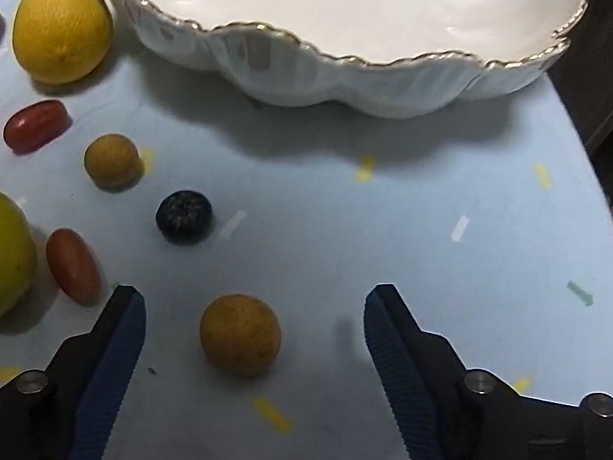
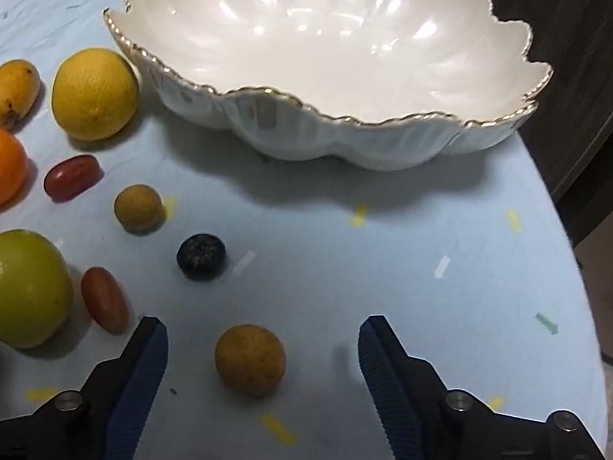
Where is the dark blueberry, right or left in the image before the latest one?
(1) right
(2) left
(2) left
